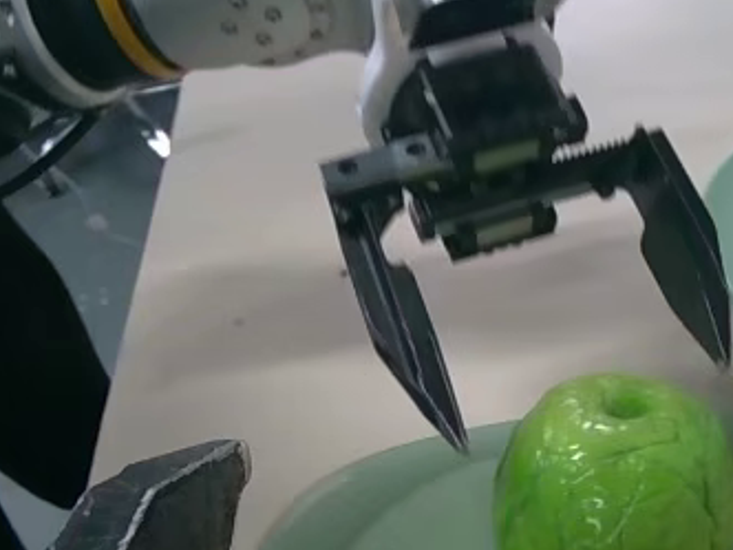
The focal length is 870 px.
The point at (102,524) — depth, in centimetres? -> I'd say 7.2 centimetres.
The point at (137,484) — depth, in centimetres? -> I'd say 7.8 centimetres.
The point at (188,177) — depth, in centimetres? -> I'd say 53.2 centimetres.
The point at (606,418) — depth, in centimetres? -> I'd say 21.3 centimetres.
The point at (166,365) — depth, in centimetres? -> I'd say 39.1 centimetres.
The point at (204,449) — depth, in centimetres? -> I'd say 9.0 centimetres.
